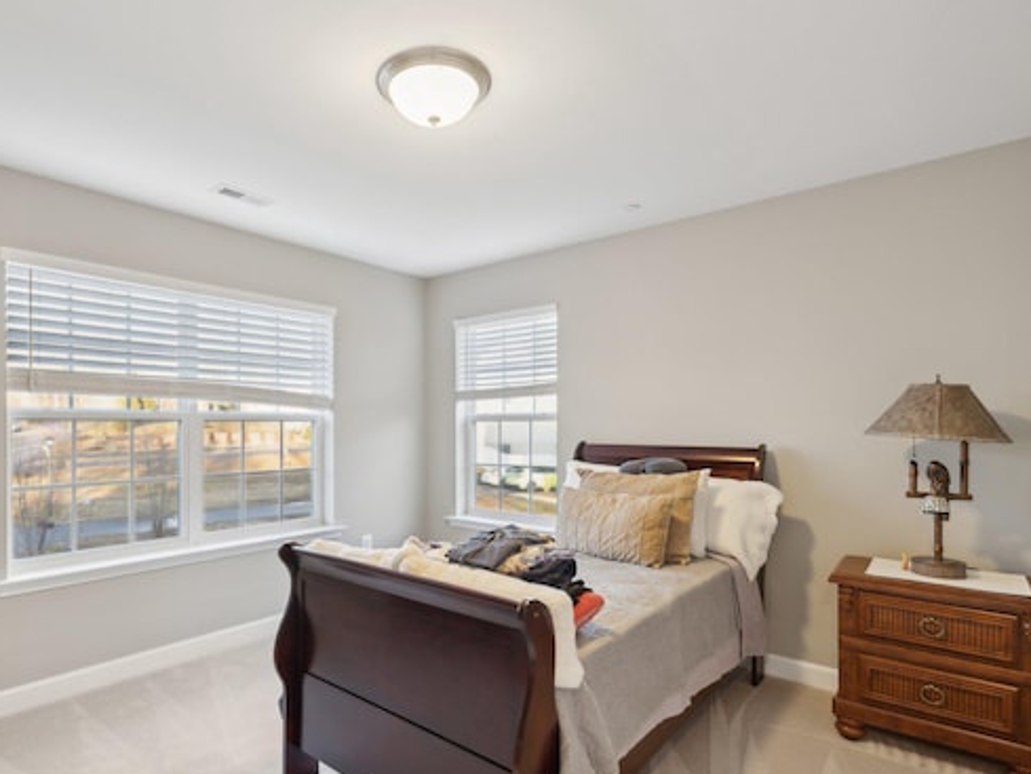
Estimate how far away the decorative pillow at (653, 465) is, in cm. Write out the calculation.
Edges: (619, 466), (687, 466)
Real size ~ 36.0 cm
Size in pixels = 687 - 619 = 68 px
Focal length ~ 610 px
Depth = focal length * real size / size in pixels = 610 * 36.0 / 68 = 322.9 cm
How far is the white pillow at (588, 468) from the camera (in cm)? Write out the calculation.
Edges: (565, 464), (619, 471)
Real size ~ 31.2 cm
Size in pixels = sqrt((619 - 565)**2 + (471 - 464)**2) = 54 px
Depth = focal length * real size / size in pixels = 610 * 31.2 / 54 = 352.4 cm
